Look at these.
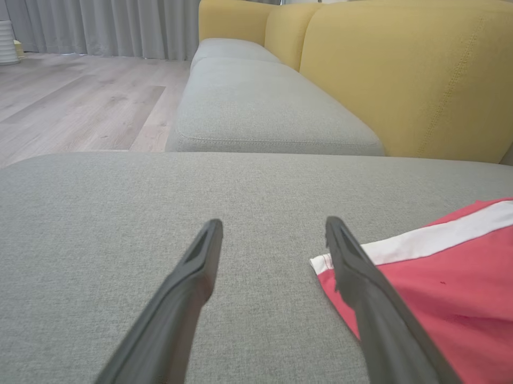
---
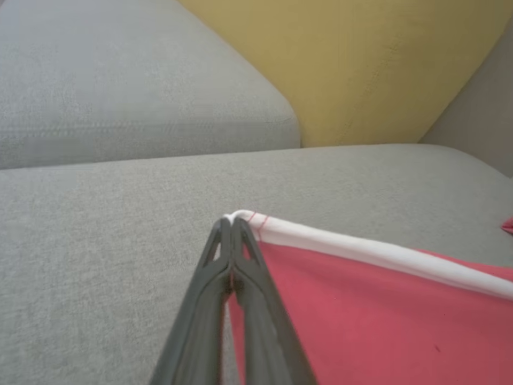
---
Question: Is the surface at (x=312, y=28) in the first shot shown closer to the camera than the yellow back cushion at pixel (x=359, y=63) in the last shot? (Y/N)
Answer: N.

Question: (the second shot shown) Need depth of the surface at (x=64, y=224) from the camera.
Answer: ~0.165 m.

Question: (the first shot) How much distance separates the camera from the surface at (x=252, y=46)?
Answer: ~2.186 m.

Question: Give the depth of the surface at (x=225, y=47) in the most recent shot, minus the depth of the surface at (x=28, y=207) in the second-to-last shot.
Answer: 0.348 m.

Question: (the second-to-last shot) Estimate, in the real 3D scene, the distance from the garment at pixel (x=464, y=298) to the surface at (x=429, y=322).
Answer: ~0.031 m.

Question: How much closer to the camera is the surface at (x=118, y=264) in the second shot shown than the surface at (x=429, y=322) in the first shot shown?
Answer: 0.027 m.

